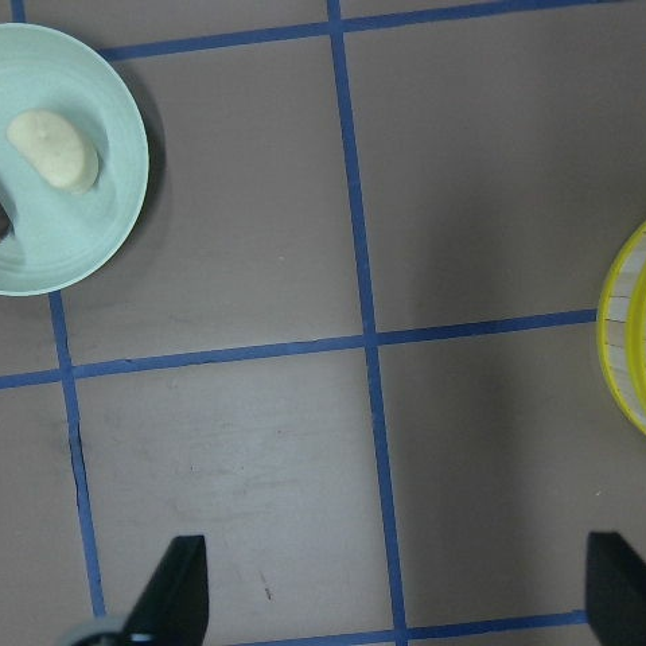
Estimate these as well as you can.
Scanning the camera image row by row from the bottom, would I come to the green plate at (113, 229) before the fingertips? No.
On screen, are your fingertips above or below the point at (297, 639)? In the picture, the fingertips are above the point at (297, 639).
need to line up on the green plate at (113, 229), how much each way Shift it 19.1 cm left and 9.4 cm up.
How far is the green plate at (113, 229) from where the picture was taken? Somewhere near 47.6 cm.
